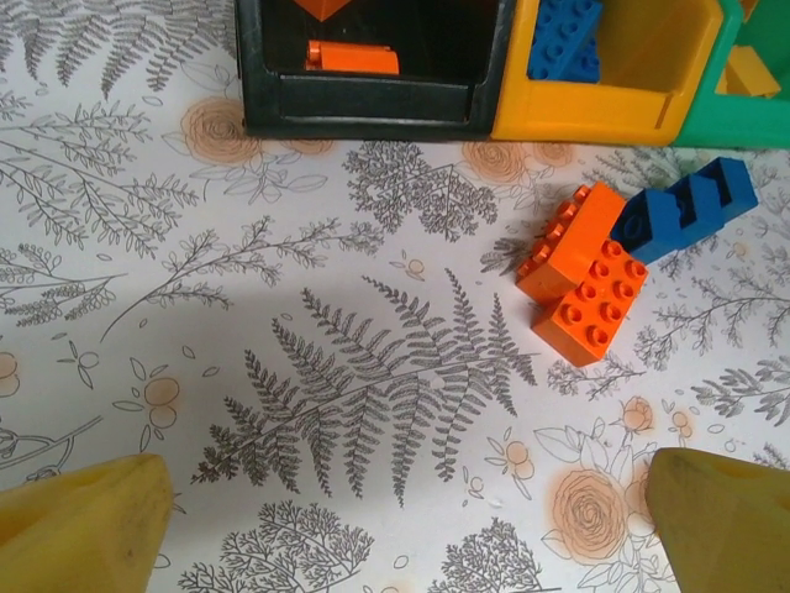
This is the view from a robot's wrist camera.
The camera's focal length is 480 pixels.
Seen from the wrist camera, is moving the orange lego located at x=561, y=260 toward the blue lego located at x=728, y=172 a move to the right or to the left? right
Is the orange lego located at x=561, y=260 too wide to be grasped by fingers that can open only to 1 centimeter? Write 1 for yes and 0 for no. 1
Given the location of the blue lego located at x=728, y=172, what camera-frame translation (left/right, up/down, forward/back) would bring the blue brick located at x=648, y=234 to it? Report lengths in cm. right: 6.3 centimeters, up: 4.0 centimeters, forward: 2.9 centimeters
